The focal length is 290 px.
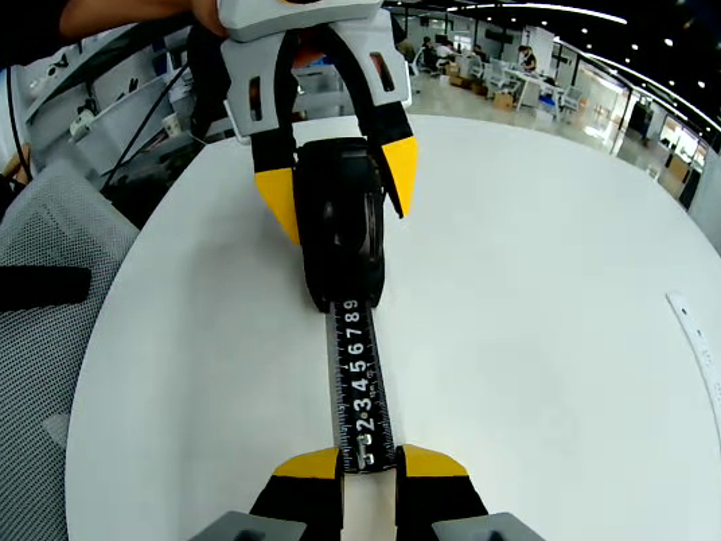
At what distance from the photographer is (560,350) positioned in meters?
0.148

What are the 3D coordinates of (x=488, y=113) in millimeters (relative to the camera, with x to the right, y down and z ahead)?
(1640, -2134, 3082)

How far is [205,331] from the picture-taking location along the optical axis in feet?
0.553

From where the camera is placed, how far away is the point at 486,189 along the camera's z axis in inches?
10.82

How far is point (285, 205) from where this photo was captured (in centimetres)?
15.3

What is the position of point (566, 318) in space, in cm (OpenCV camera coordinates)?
(14.9, 3.0, 16.4)

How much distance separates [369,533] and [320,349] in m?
0.105

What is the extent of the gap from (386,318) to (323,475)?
109 mm

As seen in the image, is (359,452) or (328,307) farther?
(328,307)

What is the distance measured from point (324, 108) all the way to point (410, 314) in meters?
0.995

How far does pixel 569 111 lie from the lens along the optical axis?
325.2 centimetres

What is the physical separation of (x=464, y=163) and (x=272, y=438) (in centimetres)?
33.8

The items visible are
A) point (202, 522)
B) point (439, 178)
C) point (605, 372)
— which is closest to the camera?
point (202, 522)

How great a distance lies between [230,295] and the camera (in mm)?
189

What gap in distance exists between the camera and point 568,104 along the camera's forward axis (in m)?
3.185

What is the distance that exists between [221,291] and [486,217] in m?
0.230

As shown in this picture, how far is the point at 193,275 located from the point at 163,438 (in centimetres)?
13.1

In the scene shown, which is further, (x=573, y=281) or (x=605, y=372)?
(x=573, y=281)

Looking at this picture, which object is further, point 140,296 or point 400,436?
point 140,296

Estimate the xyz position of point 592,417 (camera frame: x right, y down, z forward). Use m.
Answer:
(0.143, 0.085, 0.113)

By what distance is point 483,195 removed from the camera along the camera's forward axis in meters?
0.264

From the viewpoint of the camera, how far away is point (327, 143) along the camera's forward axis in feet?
0.491

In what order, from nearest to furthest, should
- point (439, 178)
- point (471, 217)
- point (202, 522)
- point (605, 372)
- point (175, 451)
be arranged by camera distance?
1. point (202, 522)
2. point (175, 451)
3. point (605, 372)
4. point (471, 217)
5. point (439, 178)
